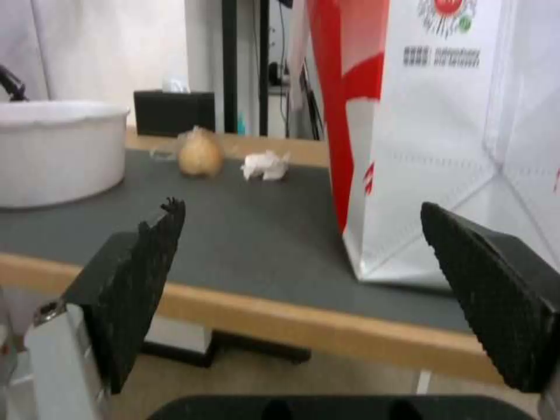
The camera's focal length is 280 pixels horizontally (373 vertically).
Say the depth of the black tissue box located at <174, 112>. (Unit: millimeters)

821 millimeters.

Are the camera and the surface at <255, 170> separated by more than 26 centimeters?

Yes.

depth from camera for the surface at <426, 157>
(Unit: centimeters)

25.7 centimeters.

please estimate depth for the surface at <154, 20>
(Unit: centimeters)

89.1 centimeters.

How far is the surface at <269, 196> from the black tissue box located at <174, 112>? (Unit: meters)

0.484 meters.

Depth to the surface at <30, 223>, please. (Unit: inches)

15.0 inches.

